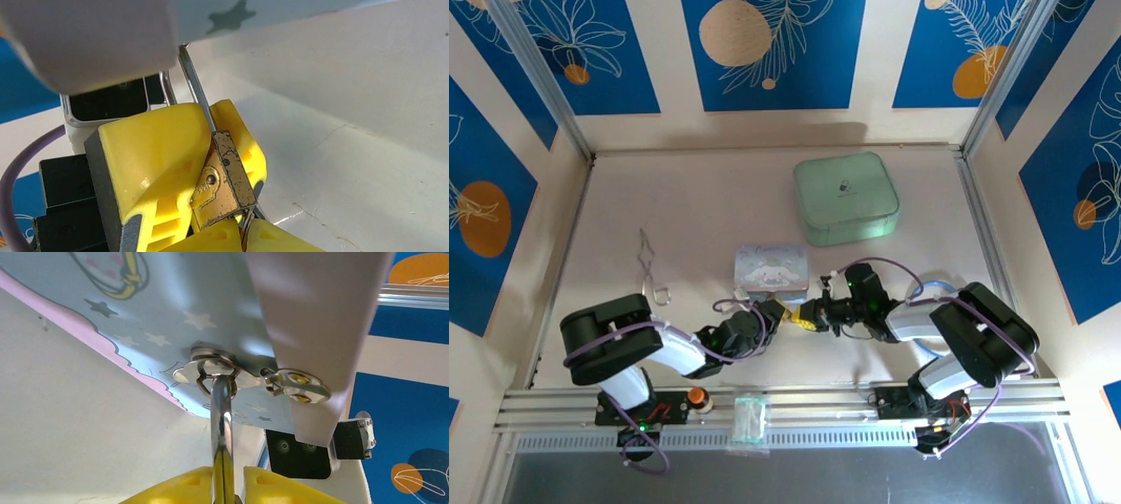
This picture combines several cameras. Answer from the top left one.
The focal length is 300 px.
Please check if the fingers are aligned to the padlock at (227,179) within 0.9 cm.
No
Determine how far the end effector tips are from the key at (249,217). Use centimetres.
1 cm
